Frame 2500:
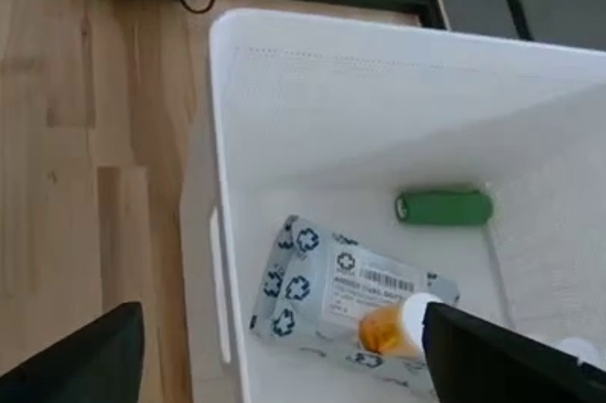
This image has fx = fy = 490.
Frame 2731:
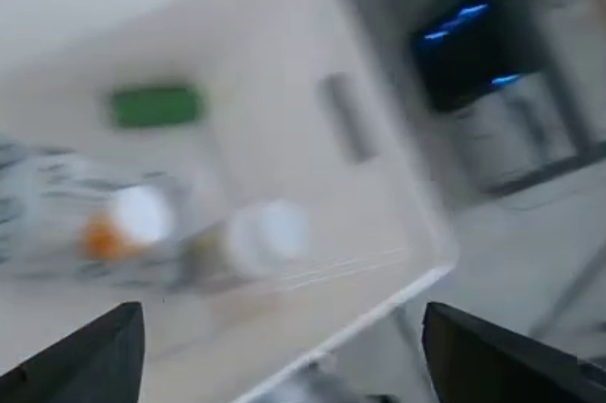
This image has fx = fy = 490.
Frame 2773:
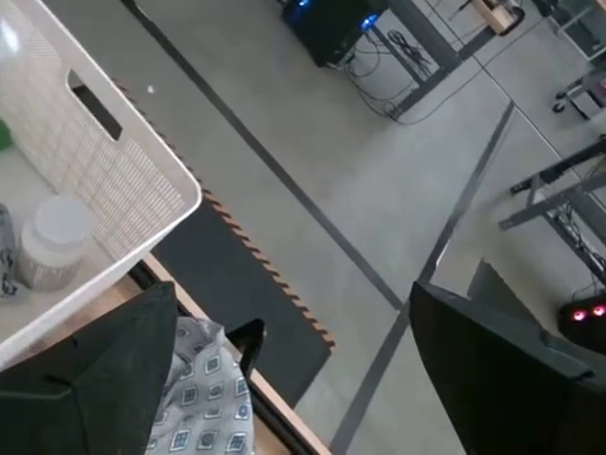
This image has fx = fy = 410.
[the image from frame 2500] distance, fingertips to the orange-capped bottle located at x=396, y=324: 27.5 centimeters
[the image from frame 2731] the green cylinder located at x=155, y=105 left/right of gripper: left
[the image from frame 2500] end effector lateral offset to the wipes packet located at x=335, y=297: 6.6 centimeters to the right
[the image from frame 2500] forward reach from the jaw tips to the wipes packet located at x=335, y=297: 28.0 centimeters
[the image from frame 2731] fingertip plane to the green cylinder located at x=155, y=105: 42.8 centimeters
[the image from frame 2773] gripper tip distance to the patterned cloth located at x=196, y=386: 36.5 centimeters
